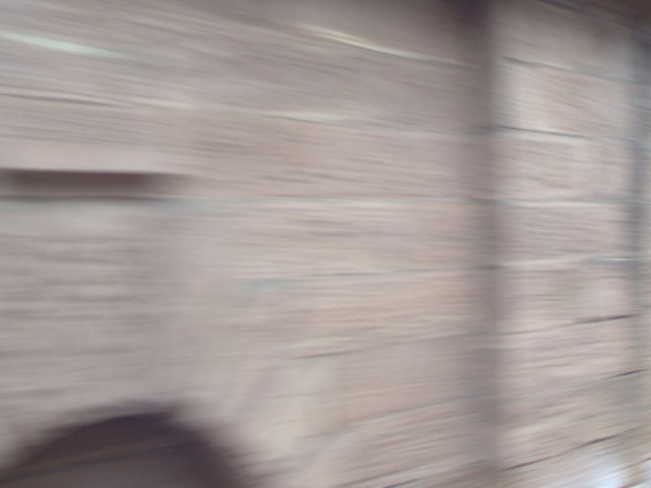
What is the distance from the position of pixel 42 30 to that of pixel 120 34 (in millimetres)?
239

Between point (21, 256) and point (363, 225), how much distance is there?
137 cm

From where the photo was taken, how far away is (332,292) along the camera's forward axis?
10.6 feet

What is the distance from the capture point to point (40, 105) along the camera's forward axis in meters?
2.55

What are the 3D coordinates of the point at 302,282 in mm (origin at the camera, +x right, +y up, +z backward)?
(-87, -141, -3146)

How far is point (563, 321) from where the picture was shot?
3864 millimetres

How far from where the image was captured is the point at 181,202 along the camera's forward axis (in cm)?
283

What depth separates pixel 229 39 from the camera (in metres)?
2.99

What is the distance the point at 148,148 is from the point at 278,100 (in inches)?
24.0

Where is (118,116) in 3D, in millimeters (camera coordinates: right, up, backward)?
(-671, 397, -2714)

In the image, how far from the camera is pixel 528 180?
368 centimetres

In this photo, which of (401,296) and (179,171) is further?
(401,296)

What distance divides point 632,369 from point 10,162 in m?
3.20

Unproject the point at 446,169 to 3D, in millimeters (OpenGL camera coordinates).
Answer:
(544, 322, -3652)

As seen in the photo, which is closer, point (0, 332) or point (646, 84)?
point (0, 332)

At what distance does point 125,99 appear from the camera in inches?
107

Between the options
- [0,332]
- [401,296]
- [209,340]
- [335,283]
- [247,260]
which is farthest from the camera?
[401,296]

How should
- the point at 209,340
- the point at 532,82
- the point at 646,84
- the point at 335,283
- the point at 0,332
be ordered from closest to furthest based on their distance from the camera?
1. the point at 0,332
2. the point at 209,340
3. the point at 335,283
4. the point at 532,82
5. the point at 646,84

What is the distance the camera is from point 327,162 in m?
3.25

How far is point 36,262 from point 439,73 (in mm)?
1917

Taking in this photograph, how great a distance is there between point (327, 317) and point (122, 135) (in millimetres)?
1033

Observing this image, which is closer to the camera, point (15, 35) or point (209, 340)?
point (15, 35)

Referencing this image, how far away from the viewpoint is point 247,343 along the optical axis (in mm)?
2956
